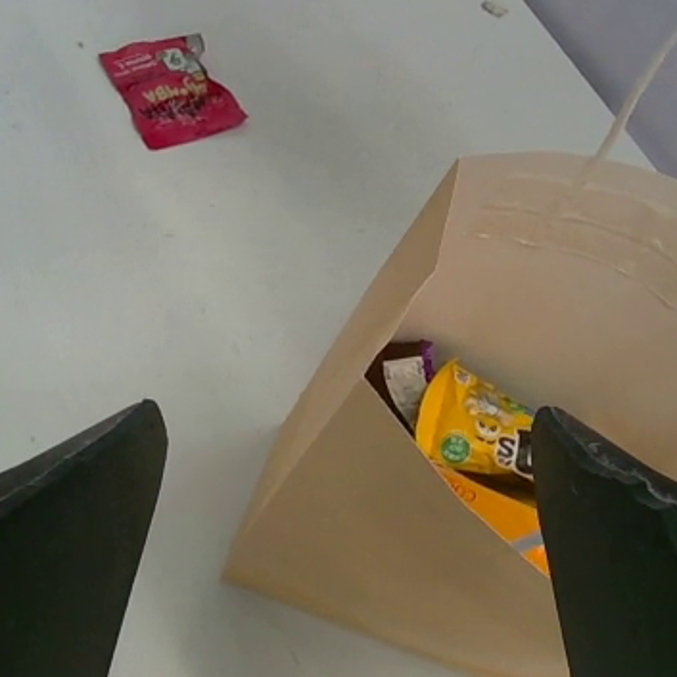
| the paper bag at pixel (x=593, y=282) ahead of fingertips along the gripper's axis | 18 centimetres |
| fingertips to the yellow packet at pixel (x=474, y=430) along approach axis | 14 centimetres |
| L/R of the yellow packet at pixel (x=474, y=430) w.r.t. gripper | right |
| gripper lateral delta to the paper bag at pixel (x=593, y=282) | right: 11 centimetres |
